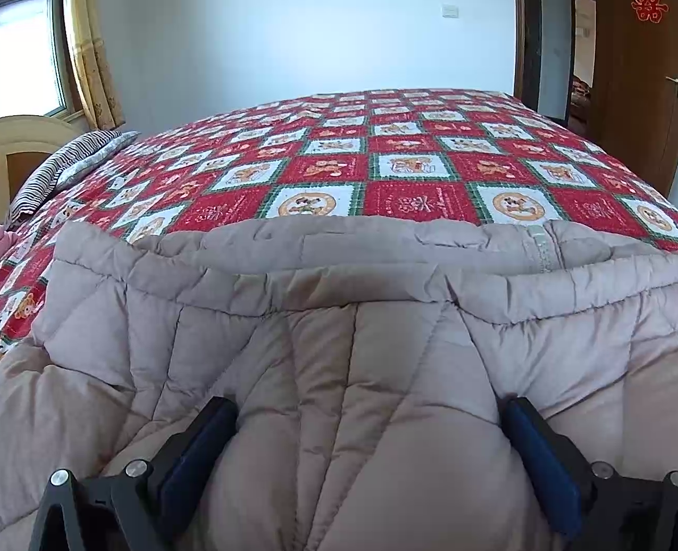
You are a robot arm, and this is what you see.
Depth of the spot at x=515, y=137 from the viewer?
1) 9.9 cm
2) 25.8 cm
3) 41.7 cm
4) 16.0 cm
3
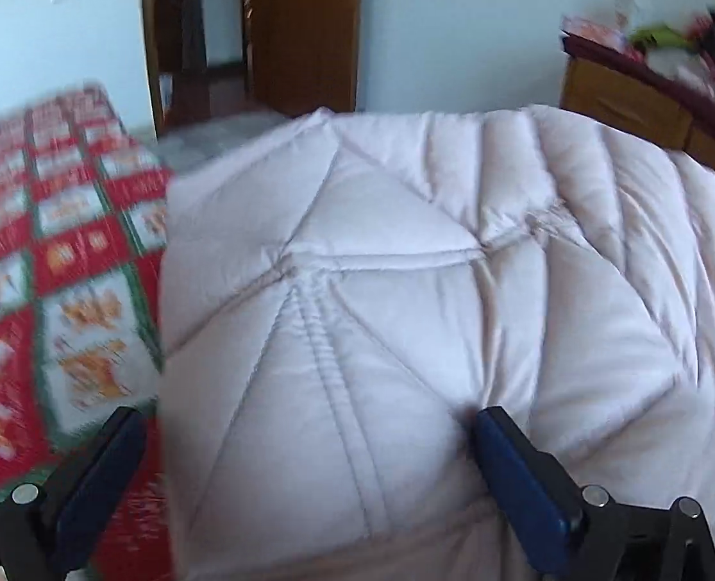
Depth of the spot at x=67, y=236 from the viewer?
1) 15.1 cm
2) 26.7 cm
2
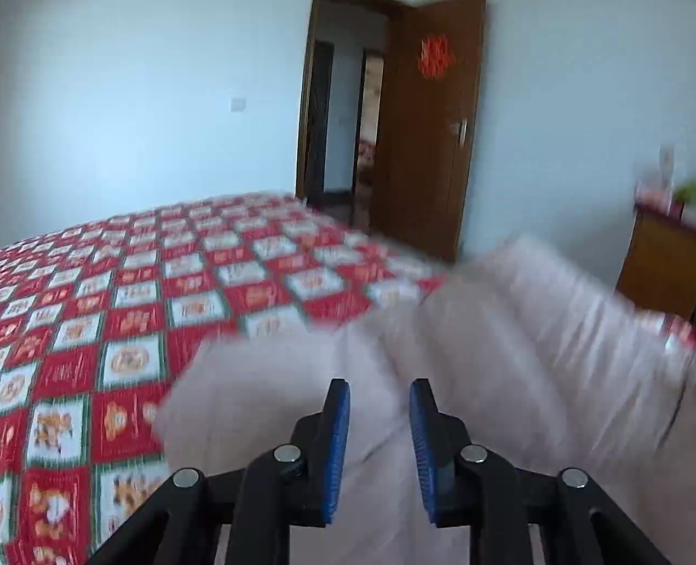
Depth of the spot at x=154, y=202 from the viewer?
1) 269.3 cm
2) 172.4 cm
2
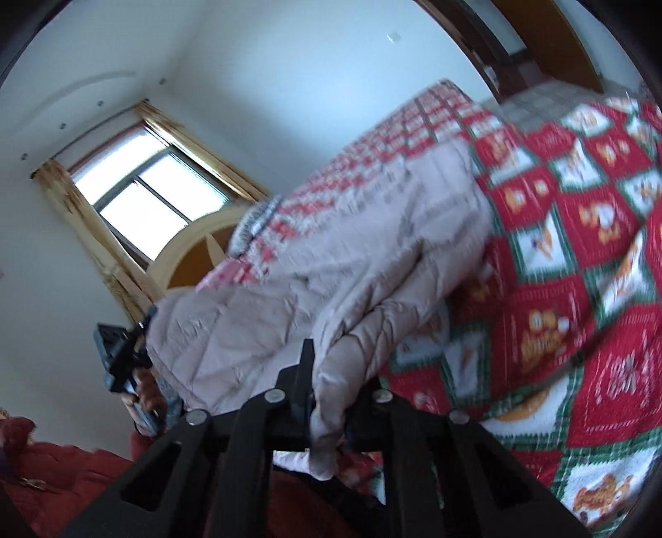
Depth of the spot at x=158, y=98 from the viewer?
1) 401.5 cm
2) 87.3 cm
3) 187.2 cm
3
